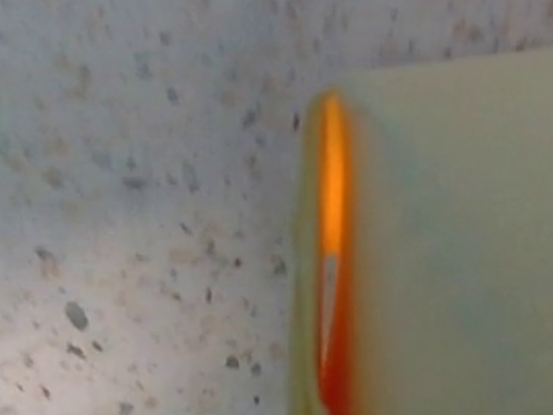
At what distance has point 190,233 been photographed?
145 millimetres

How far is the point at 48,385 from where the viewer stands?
15.0 cm

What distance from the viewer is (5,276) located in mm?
146

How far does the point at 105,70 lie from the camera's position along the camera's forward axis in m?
0.140

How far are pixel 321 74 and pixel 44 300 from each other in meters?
0.064

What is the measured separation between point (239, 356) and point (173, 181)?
3.5cm

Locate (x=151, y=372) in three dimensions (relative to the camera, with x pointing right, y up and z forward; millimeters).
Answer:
(-23, -31, 149)

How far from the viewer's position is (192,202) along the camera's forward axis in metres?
0.144

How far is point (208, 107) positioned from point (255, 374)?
0.050m

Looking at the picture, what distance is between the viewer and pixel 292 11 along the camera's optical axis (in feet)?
0.454

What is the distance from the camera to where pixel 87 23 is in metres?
0.138

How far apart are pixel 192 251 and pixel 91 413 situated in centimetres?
3.6

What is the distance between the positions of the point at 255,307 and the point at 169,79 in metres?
0.044

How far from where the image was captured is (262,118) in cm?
14.1

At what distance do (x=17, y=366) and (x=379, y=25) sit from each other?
0.295 ft

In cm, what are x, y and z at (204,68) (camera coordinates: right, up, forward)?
(-1.2, 2.4, 14.0)

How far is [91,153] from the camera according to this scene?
142mm

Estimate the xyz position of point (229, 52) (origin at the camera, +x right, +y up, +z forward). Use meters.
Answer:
(-0.008, 0.027, 0.139)
